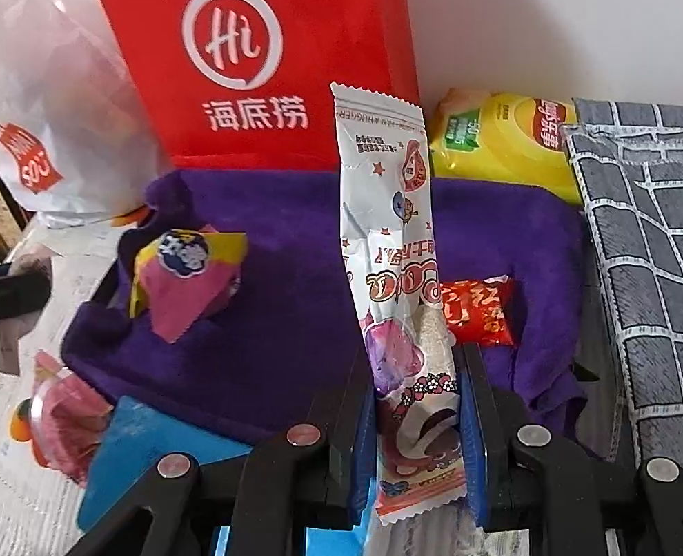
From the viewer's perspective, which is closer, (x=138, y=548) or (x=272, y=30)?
(x=138, y=548)

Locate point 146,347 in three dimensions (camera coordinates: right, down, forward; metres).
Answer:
(-0.150, 0.053, 0.298)

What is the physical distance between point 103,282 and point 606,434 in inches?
14.48

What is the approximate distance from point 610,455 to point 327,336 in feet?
0.605

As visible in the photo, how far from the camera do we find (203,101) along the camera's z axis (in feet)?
1.018

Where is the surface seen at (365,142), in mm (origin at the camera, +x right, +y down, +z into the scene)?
(5, -30, 93)

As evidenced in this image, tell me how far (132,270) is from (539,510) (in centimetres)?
32.9

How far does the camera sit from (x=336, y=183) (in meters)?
0.331

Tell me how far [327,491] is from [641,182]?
302 mm

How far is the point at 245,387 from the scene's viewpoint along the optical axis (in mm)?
264

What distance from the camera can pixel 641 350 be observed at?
6.62 inches

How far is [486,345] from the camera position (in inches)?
9.32

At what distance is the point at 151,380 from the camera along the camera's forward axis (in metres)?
0.278

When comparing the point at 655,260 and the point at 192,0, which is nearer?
the point at 655,260

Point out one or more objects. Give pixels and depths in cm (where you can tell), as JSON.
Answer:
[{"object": "long white snack stick packet", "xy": [393, 260], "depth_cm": 9.7}, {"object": "blue packet", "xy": [148, 454]}, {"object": "red candy", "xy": [476, 312], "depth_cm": 23.3}, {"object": "purple cloth", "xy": [272, 219], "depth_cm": 35.1}, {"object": "yellow chip bag", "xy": [507, 143], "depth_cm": 29.5}, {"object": "pink-and-yellow bag", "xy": [186, 278], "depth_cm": 25.4}]

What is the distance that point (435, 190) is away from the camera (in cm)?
29.8

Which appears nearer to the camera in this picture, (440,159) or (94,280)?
(440,159)

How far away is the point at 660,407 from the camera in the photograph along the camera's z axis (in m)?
0.153
